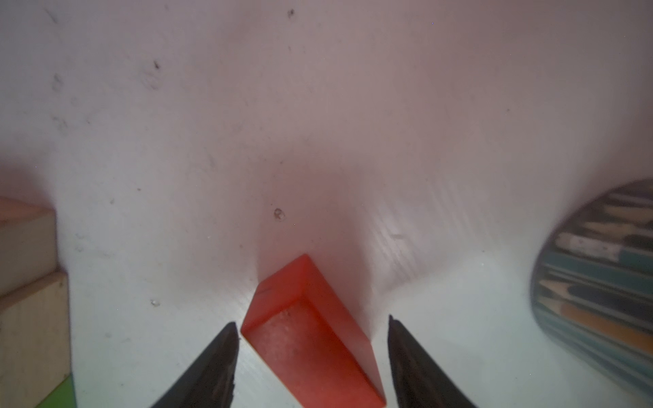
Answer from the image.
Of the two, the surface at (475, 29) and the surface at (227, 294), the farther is the surface at (227, 294).
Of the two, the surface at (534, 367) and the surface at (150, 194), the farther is the surface at (534, 367).
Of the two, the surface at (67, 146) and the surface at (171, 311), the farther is the surface at (171, 311).
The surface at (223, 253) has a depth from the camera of one hundred eleven millimetres.
